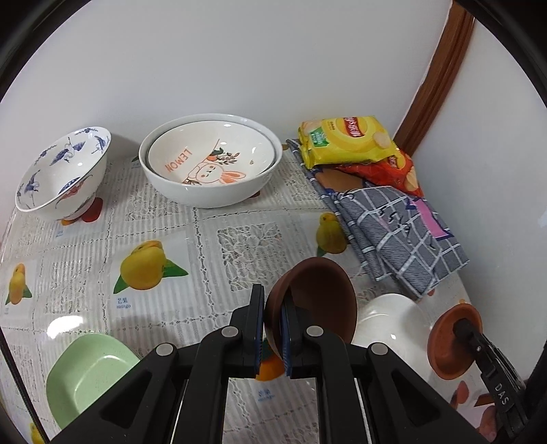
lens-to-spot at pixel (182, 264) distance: 21cm
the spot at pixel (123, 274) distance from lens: 19cm
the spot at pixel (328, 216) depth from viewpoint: 30cm
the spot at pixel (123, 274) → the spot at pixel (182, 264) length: 7cm
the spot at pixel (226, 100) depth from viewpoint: 30cm
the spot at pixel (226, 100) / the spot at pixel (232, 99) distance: 1cm
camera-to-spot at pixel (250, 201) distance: 29cm
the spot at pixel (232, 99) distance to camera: 30cm
